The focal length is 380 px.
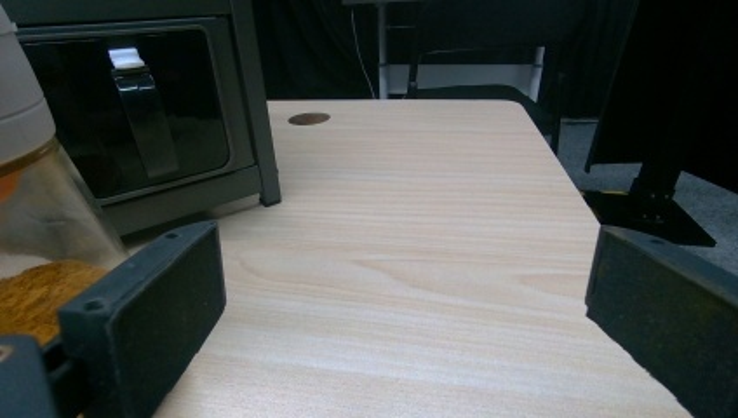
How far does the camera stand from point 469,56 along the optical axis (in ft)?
3.365

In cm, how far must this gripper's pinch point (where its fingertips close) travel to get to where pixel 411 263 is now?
2.3

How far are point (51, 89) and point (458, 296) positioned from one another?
13.6 centimetres

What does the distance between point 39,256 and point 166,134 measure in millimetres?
63

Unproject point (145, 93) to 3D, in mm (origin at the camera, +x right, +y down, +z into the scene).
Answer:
(-66, -34, 112)

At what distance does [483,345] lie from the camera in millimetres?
100

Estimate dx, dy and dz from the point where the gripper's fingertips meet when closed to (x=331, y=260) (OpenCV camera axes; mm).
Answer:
(-22, 12, 23)

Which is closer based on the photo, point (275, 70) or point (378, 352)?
point (378, 352)

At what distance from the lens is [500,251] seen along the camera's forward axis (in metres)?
0.134

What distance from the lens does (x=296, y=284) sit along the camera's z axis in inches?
4.92

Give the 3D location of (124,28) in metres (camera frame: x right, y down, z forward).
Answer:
(-0.074, -0.055, 0.114)

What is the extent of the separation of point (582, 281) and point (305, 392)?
3.54 inches

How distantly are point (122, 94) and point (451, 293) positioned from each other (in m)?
0.114

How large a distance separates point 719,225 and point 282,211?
3.051ft

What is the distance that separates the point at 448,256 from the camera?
133 mm

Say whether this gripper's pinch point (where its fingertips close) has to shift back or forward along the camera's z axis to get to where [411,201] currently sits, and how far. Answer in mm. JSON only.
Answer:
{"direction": "forward", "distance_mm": 57}

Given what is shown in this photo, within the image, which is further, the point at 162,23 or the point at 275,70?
the point at 275,70

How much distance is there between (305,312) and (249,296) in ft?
0.068

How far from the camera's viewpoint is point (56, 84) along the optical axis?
11.1 centimetres

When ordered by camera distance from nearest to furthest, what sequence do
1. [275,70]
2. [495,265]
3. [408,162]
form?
[495,265]
[408,162]
[275,70]

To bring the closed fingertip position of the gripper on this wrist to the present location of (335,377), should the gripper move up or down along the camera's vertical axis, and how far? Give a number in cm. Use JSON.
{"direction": "down", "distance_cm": 3.5}

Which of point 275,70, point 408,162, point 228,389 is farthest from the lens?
point 275,70

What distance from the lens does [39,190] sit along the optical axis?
0.065 meters

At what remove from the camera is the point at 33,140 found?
0.063 m

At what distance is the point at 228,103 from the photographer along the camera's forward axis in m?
0.140

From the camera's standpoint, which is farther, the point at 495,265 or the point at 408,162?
the point at 408,162

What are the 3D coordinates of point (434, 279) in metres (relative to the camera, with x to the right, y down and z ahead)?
(0.021, 0.023, 0.123)
